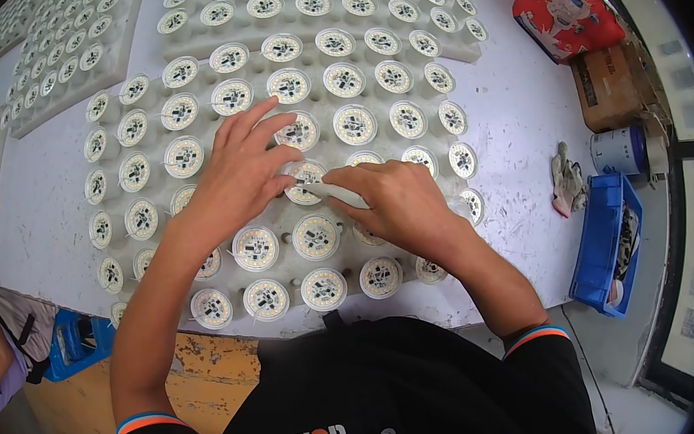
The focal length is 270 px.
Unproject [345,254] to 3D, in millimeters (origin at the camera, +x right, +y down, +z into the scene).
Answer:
(-2, 49, 361)

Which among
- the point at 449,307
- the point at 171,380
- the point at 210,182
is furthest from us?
the point at 171,380

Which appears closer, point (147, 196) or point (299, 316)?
point (147, 196)

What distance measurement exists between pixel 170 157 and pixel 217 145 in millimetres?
95

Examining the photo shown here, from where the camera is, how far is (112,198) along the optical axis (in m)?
0.30

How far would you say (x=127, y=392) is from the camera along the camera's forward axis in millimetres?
154

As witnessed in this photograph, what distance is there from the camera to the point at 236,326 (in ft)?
1.20

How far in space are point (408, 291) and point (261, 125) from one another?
1.085 ft

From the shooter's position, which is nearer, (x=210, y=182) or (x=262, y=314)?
(x=210, y=182)

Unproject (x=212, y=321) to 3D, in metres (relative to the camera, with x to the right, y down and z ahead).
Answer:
(-0.165, 0.130, 0.292)

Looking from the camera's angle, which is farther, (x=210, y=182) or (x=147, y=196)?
(x=147, y=196)

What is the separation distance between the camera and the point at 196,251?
8.35 inches

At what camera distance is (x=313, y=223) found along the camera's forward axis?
12.43 inches

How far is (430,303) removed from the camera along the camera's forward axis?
0.43 meters

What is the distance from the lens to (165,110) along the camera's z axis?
0.918 feet

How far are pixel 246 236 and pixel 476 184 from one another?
38.5 cm

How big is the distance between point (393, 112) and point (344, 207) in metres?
0.16

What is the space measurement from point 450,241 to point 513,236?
338mm

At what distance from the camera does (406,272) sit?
383 millimetres

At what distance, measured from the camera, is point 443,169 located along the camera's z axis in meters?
0.40

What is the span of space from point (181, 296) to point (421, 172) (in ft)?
0.82

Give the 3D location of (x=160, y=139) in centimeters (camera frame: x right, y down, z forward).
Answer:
(-26.1, -11.7, 31.3)

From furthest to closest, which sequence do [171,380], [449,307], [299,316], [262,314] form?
1. [171,380]
2. [449,307]
3. [299,316]
4. [262,314]
